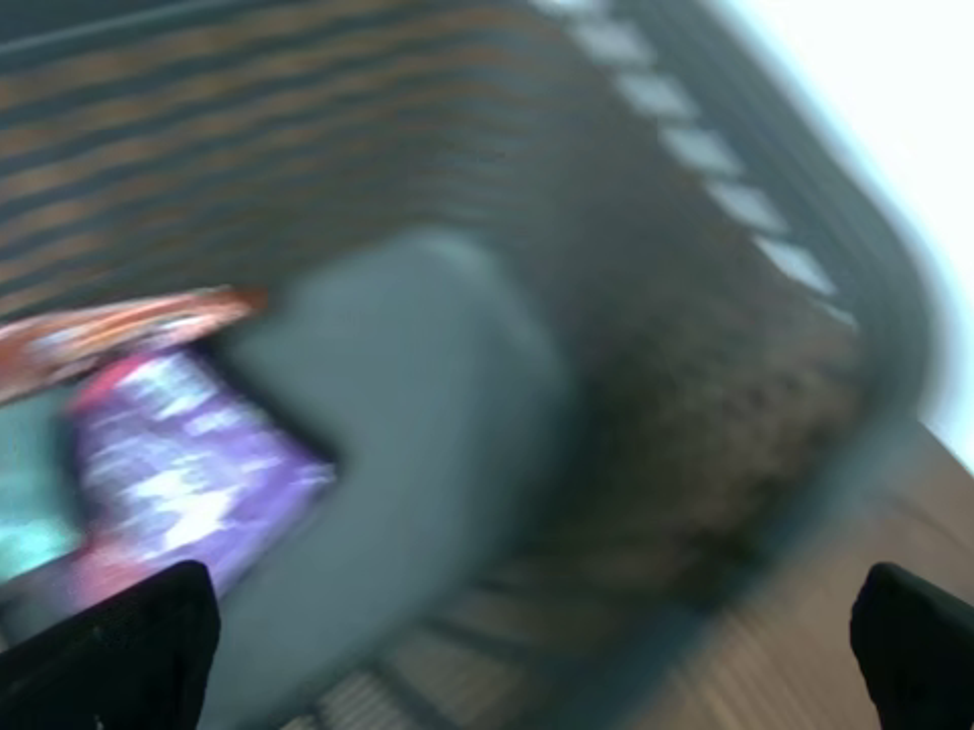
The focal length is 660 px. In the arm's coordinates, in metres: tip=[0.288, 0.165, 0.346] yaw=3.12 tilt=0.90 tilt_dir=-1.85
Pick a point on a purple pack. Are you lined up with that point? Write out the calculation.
Purple pack: at (199, 479)
Where the gripper would land, going straight down: (354, 630)
Gap right in the picture ≈ -0.088 m
Gap up in the picture ≈ 0.068 m
Picture right, in the arm's axes = (cos(yaw), sin(yaw)) = (cos(3.12), sin(3.12)) = (-1.000, 0.022)
Picture up, in the arm's axes = (-sin(yaw), cos(yaw)) = (-0.022, -1.000)
Move = gap right × picture right + gap up × picture up = -0.088 × (-1.000, 0.022) + 0.068 × (-0.022, -1.000) = (0.087, -0.070) m
New position = tip + move = (0.288, 0.165) + (0.087, -0.070) = (0.375, 0.095) m
Length of the move = √(0.087² + (-0.070)²) = 0.112 m
Lined up (within 0.02 m)? 0.112 ≥ 0.02, so no
